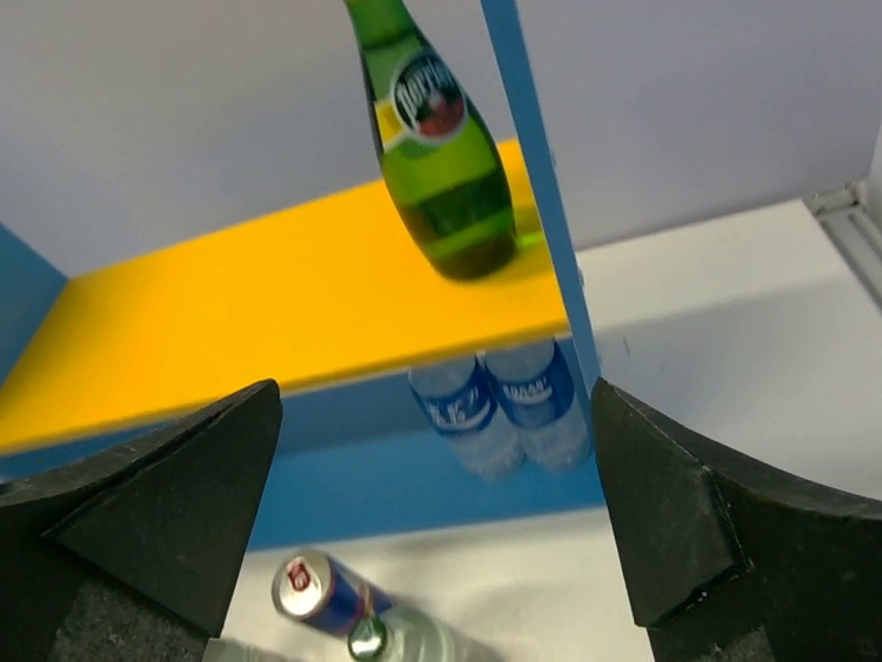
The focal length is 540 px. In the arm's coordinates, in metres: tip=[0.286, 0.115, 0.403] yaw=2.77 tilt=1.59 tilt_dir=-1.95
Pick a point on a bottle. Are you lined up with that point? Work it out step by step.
Bottle: pixel (436, 151)
Where the gripper would land if it went straight down: (618, 658)
Gap right in the image: about -0.015 m
Gap up in the image: about 0.172 m
Image right, in the arm's axes = (cos(yaw), sin(yaw)) = (cos(2.77), sin(2.77)) = (-0.932, 0.363)
Image up, in the arm's axes = (-sin(yaw), cos(yaw)) = (-0.363, -0.932)
Move = gap right * image right + gap up * image up = -0.015 * (-0.932, 0.363) + 0.172 * (-0.363, -0.932) = (-0.048, -0.166) m
Target = tip + move = (0.286, 0.115) + (-0.048, -0.166) = (0.238, -0.051) m
Length of the move = sqrt((-0.048)^2 + (-0.166)^2) = 0.173 m
Lined up (within 0.02 m)? 0.173 >= 0.02, so no
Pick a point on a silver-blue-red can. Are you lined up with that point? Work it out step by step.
Silver-blue-red can: pixel (320, 593)
Where the gripper would land if it went straight down: (618, 658)
Gap right in the image: about -0.198 m
Gap up in the image: about 0.030 m
Image right, in the arm's axes = (cos(yaw), sin(yaw)) = (cos(2.77), sin(2.77)) = (-0.932, 0.363)
Image up, in the arm's axes = (-sin(yaw), cos(yaw)) = (-0.363, -0.932)
Move = gap right * image right + gap up * image up = -0.198 * (-0.932, 0.363) + 0.030 * (-0.363, -0.932) = (0.174, -0.100) m
Target = tip + move = (0.286, 0.115) + (0.174, -0.100) = (0.460, 0.015) m
Length of the move = sqrt(0.174^2 + (-0.100)^2) = 0.201 m
Lined up (within 0.02 m)? 0.201 >= 0.02, so no
